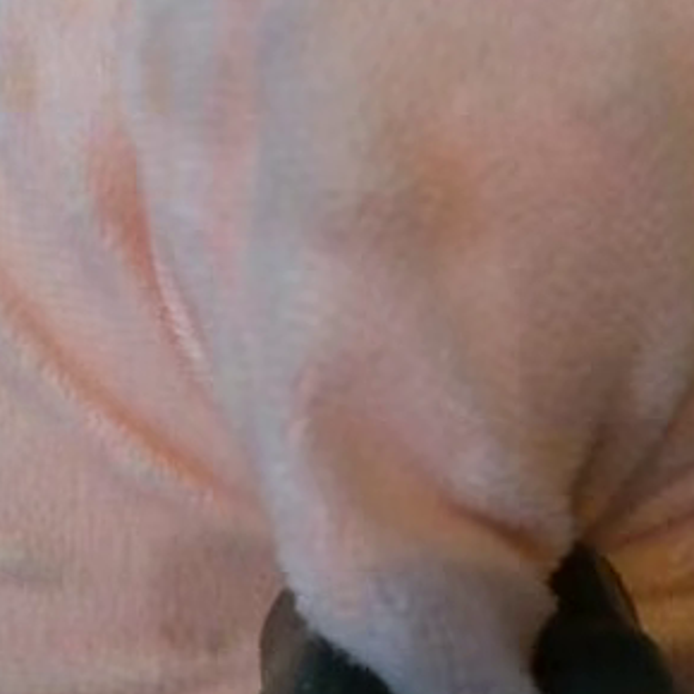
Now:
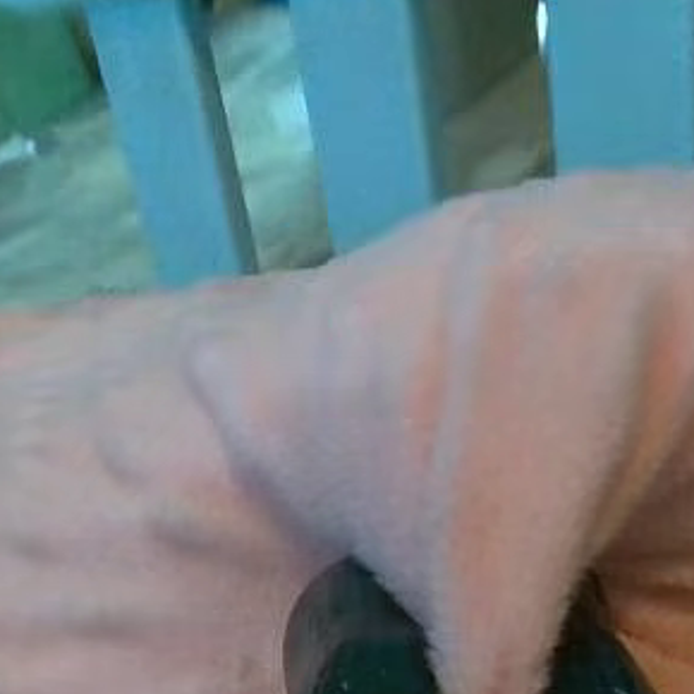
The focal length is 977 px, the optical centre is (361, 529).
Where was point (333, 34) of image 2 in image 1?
out of view
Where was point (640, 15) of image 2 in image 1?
out of view
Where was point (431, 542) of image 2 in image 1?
moved
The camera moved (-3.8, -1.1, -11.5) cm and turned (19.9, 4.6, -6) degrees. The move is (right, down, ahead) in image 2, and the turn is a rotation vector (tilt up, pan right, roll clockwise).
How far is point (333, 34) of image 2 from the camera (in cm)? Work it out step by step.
Same point in image 1: out of view, so can't triangulate
Estimated depth ≈ 33.3 cm
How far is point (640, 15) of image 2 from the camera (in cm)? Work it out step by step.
Same point in image 1: out of view, so can't triangulate
Estimated depth ≈ 28.4 cm
